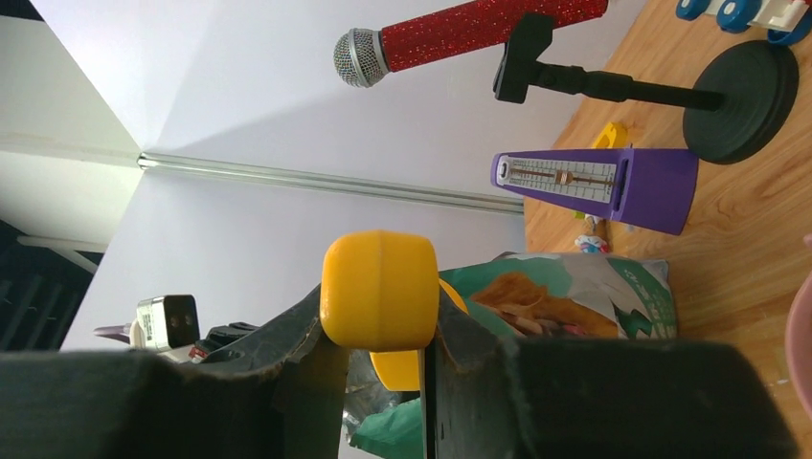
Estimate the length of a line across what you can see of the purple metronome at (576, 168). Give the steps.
Actual size ≈ 19.3 cm
Edges: (508, 153), (692, 195)
Apparent size = √((692 - 508)² + (195 - 153)²) = 189 px
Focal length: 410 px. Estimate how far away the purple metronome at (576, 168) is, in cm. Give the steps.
Distance = focal length × actual size / apparent size = 410 × 19.3 / 189 = 41.9 cm
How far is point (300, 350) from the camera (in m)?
0.08
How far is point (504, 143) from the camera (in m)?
0.85
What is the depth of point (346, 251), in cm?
9.2
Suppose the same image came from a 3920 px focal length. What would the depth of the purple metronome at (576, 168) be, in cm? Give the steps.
Distance = focal length × actual size / apparent size = 3920 × 19.3 / 189 = 400.3 cm
